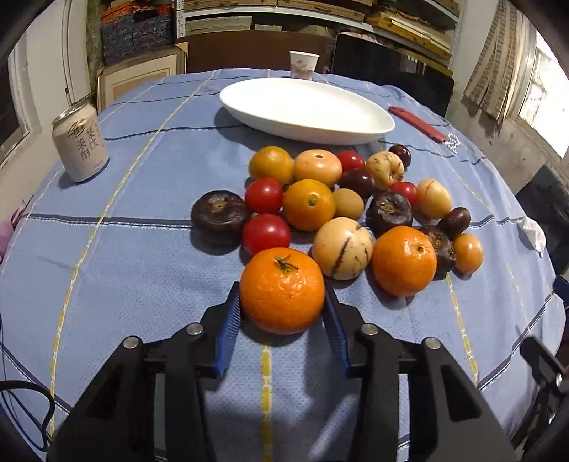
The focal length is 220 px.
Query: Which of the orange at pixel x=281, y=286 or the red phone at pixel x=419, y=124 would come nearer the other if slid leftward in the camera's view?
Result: the red phone
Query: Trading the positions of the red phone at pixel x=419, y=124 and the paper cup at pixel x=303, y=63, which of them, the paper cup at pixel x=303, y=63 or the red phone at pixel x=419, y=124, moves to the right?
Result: the paper cup
